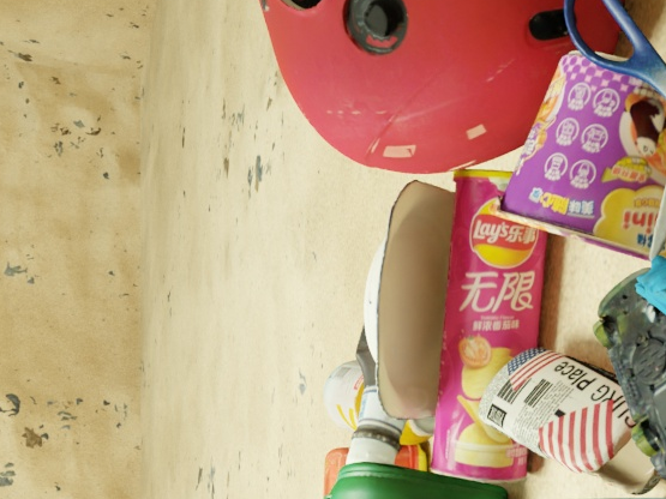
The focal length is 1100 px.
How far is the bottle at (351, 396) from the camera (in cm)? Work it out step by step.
Edges: (335, 368), (423, 443)
Actual span across the view ≈ 10.1 cm
Span in the image = √((423 - 335)² + (443 - 368)²) = 116 px
Distance from the camera = focal length × actual span / span in the image = 1100 × 10.1 / 116 = 95.8 cm
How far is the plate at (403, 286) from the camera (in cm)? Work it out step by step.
Edges: (415, 181), (395, 418)
Actual span across the view ≈ 17.0 cm
Span in the image = √((415 - 395)² + (418 - 181)²) = 238 px
Distance from the camera = focal length × actual span / span in the image = 1100 × 17.0 / 238 = 78.6 cm
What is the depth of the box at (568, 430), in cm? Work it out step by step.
Edges: (482, 396), (659, 478)
Actual span across the view ≈ 11.8 cm
Span in the image = √((659 - 482)² + (478 - 396)²) = 195 px
Distance from the camera = focal length × actual span / span in the image = 1100 × 11.8 / 195 = 66.6 cm
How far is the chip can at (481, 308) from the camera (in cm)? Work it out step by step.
Edges: (506, 171), (479, 481)
Actual span across the view ≈ 21.8 cm
Span in the image = √((506 - 479)² + (481 - 171)²) = 311 px
Distance from the camera = focal length × actual span / span in the image = 1100 × 21.8 / 311 = 77.1 cm
